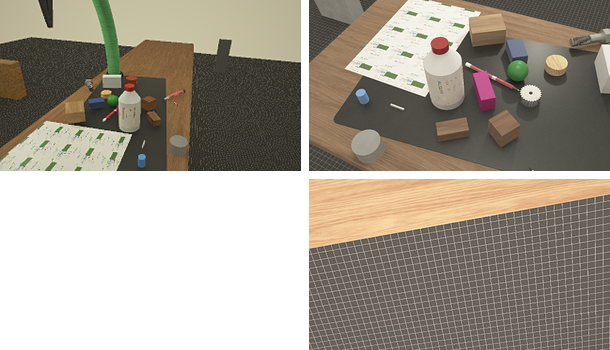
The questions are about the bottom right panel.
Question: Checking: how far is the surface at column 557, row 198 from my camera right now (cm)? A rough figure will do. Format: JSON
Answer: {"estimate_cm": 41}

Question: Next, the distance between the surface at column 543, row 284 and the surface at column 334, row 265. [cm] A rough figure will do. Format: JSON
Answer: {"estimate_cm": 69}

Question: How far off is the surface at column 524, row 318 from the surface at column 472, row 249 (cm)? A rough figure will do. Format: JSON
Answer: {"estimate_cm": 32}

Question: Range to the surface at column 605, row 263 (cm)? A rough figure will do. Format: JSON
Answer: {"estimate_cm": 136}

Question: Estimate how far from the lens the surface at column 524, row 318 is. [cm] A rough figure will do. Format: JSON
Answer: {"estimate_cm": 143}

